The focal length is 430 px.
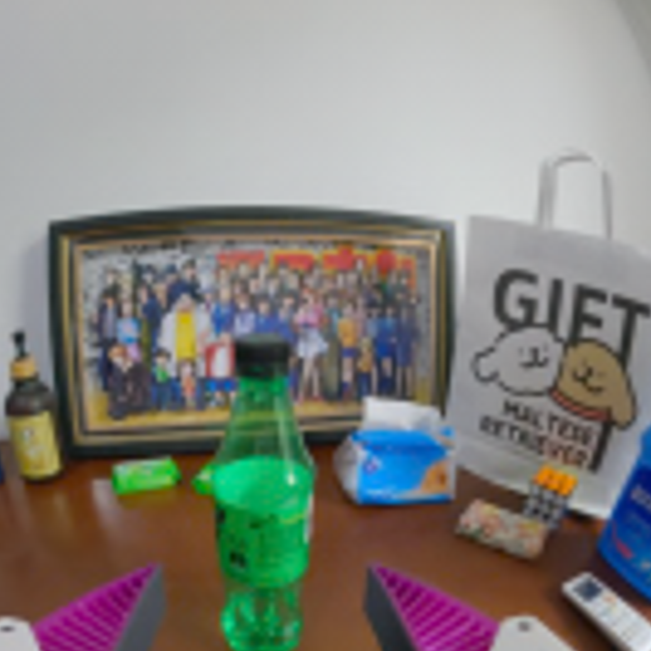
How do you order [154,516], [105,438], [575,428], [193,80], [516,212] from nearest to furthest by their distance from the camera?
[154,516] < [575,428] < [105,438] < [193,80] < [516,212]

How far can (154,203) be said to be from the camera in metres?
0.600

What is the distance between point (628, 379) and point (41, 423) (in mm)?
738

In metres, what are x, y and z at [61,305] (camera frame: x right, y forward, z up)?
(-0.359, 0.512, 0.042)

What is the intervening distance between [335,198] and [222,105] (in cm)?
23.7

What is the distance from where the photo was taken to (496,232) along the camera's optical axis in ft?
1.732

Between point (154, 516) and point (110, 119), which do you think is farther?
point (110, 119)

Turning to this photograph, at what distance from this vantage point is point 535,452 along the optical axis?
500 millimetres

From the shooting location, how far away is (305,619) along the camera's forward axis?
0.300m

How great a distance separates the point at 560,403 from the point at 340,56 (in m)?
0.641

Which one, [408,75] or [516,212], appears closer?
[408,75]

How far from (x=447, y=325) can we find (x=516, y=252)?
0.675 feet

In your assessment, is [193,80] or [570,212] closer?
[193,80]

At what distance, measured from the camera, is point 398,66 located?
67.2 centimetres

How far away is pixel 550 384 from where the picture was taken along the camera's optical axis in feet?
1.606

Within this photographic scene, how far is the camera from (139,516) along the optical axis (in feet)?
1.384

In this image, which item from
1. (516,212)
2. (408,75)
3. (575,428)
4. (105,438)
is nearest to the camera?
(575,428)

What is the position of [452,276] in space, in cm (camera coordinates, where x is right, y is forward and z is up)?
(20.9, 68.0, 8.6)

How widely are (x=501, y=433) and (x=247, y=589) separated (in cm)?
42.1

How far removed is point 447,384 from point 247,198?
43.5 cm

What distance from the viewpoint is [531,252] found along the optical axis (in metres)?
0.500

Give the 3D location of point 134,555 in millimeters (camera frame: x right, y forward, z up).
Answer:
(-190, 354, -227)

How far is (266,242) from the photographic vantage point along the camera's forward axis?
614 mm
